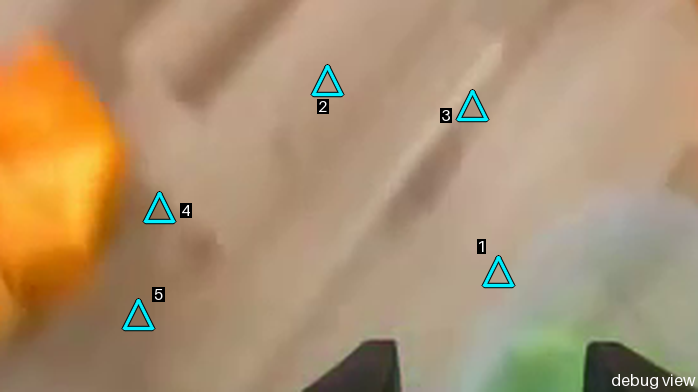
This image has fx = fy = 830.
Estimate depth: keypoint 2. Estimated at 0.375 meters.
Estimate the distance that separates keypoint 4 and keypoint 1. Straight line: 0.149 meters.
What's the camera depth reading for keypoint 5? I'd say 0.350 meters.
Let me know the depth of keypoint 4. It's roughly 0.360 meters from the lens.
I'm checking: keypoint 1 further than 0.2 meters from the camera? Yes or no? Yes
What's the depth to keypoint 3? Somewhere near 0.376 meters.
